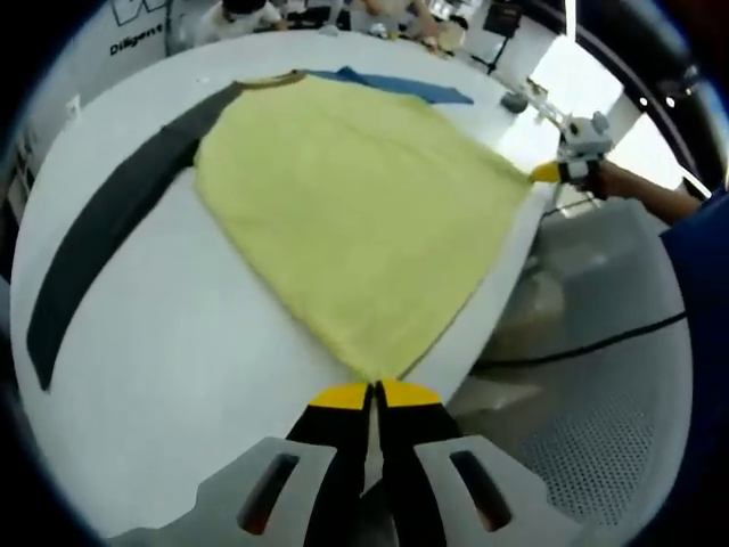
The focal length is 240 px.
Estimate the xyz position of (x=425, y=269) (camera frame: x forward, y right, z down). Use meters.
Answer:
(0.186, 0.043, -0.004)

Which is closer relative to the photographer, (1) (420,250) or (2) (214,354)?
(2) (214,354)

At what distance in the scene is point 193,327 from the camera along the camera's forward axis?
0.12 meters

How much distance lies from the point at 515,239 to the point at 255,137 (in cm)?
30.9

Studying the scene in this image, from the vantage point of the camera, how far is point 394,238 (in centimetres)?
19.0

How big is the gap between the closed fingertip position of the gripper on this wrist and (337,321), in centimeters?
3.7

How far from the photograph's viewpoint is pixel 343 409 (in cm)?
8.4

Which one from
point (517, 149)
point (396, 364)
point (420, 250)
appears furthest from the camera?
point (517, 149)

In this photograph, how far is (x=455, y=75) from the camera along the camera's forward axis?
2.214 feet

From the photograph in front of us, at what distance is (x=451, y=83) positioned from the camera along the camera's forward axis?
0.56 metres

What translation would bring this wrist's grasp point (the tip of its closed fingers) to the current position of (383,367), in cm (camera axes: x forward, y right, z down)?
(1.9, 1.0, 0.7)

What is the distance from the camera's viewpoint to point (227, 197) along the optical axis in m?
0.16

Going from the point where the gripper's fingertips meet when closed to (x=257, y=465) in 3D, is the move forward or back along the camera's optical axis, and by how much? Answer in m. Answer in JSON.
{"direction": "back", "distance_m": 0.078}

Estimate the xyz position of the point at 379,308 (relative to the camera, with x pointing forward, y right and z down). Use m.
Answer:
(0.161, 0.006, 0.022)

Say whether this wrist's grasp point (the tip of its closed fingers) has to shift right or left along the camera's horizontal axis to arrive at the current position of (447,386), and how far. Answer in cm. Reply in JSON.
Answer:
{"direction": "right", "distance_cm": 5.5}

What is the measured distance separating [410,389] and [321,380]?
57 millimetres

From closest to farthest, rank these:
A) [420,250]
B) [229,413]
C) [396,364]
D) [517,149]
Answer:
[229,413]
[396,364]
[420,250]
[517,149]

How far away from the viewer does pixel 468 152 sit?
0.31m

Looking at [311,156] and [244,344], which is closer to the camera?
[244,344]

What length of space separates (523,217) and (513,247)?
77 mm

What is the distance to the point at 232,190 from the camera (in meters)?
0.17

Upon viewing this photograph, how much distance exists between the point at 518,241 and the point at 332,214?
0.21 metres

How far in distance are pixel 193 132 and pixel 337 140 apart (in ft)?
0.57

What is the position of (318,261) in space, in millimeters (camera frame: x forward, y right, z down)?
(163, -36, -9)

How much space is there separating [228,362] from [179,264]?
0.260 feet

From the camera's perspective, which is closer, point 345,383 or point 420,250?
point 345,383

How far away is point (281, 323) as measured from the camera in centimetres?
13.9
